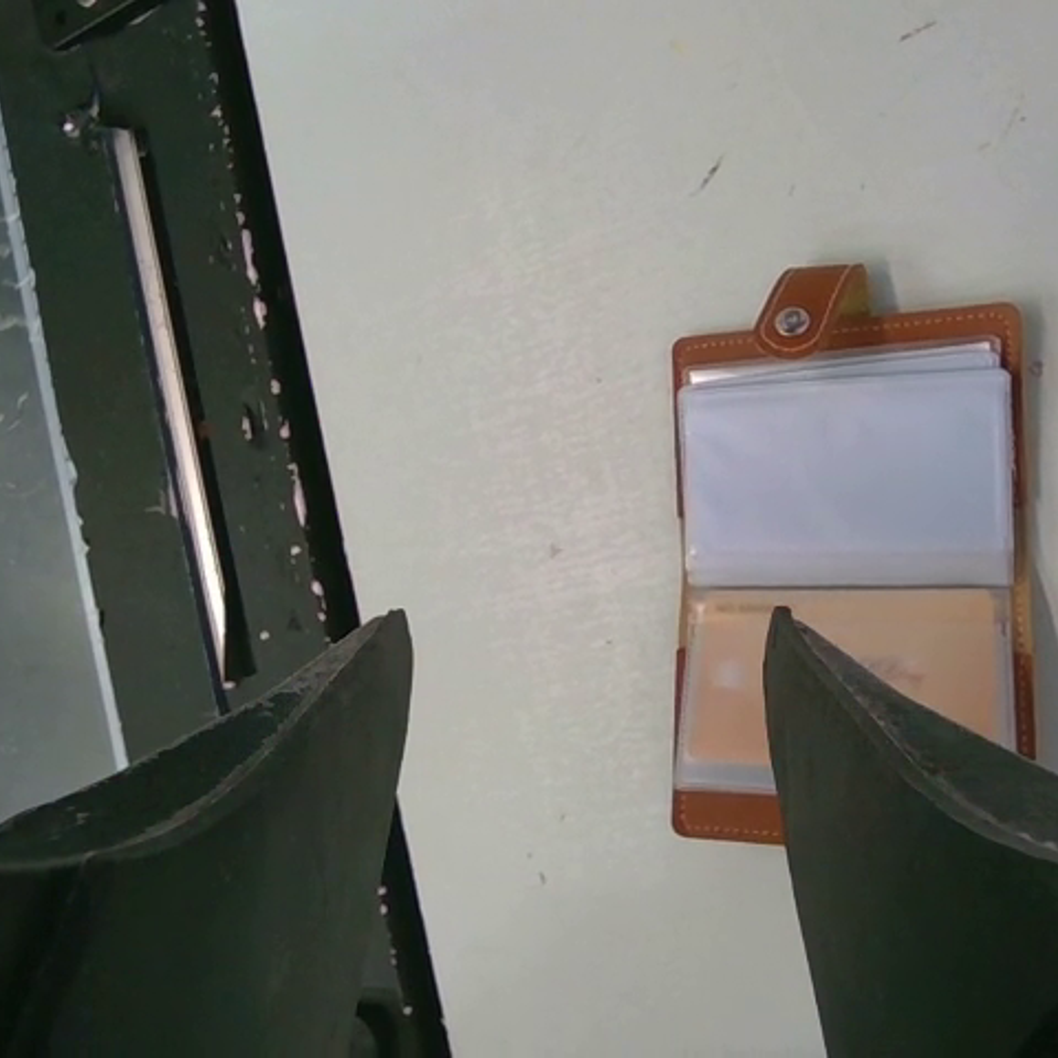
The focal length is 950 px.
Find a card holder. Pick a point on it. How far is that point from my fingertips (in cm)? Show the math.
Where the fingertips would meet: at (584, 637), depth: about 14.9 cm
Card holder: at (849, 408), depth: about 28.1 cm
Forward = object depth - fingertip depth = 28.1 - 14.9 = 13.2 cm
Right of the fingertips: about 7.7 cm
Down from the fingertips: about -5.3 cm
Distance = sqrt(forward^2 + right^2 + down^2) = sqrt(13.2^2 + 7.7^2 + (-5.3)^2) = 16.2 cm
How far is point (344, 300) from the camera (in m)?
0.360
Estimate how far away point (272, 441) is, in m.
0.376
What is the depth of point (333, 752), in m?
0.104
